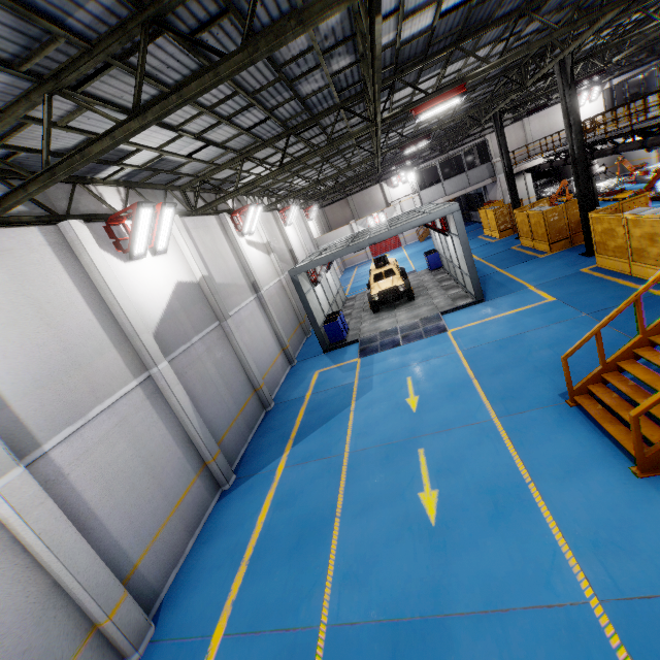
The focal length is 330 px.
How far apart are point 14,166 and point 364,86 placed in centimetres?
885

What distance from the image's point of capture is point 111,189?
940cm

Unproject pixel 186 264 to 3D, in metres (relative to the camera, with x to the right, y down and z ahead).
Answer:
(-5.00, -2.27, 11.46)

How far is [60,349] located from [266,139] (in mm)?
9201

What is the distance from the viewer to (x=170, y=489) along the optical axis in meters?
8.02

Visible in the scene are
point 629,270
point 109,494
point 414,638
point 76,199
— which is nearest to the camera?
point 414,638

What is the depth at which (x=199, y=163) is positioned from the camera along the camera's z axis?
11125 mm

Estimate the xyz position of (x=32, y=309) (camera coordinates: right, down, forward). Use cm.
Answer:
(-577, -39, 640)

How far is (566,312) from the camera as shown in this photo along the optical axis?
11258 millimetres

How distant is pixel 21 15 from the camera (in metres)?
3.78

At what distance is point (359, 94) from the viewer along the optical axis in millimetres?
10766

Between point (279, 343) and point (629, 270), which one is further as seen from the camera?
point (279, 343)

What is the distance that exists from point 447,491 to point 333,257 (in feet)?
36.0

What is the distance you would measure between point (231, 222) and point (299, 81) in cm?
804

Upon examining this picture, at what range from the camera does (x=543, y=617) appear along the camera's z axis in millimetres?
4375

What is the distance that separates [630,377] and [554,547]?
478cm

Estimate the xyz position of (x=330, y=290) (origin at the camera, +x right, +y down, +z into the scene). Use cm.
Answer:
(3, -261, 2173)

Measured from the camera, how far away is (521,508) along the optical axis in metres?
5.79

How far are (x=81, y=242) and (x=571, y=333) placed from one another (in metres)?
13.5

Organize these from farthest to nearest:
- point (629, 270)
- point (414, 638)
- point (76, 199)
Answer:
point (629, 270), point (76, 199), point (414, 638)

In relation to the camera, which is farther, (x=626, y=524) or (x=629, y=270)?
(x=629, y=270)

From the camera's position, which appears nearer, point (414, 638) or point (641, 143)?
point (414, 638)

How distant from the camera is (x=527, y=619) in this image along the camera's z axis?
442 cm
